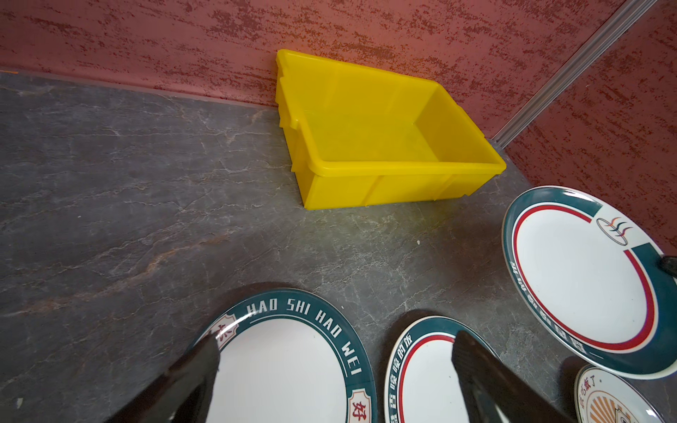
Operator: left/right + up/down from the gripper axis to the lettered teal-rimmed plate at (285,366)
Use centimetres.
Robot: 4.9 centimetres to the left, 14.5 centimetres down
